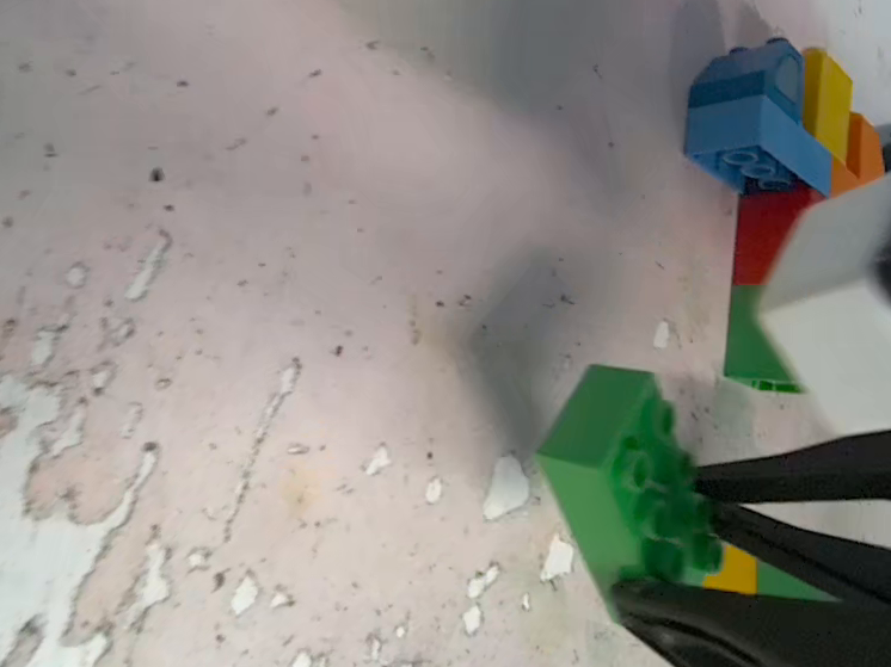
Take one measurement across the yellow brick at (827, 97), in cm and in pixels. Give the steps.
Actual size ~ 3.8 cm
Edge pixels: (826, 146), (828, 53)
Size in pixels = sqrt((828 - 826)**2 + (146 - 53)**2) = 93 px
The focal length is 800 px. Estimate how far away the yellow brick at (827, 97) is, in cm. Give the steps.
Depth = focal length * actual size / size in pixels = 800 * 3.8 / 93 = 32.7 cm
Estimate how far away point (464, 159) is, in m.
0.246
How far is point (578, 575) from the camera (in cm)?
27.0
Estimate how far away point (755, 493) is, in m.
0.207
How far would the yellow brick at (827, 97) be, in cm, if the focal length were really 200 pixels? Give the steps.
Depth = focal length * actual size / size in pixels = 200 * 3.8 / 93 = 8.2 cm
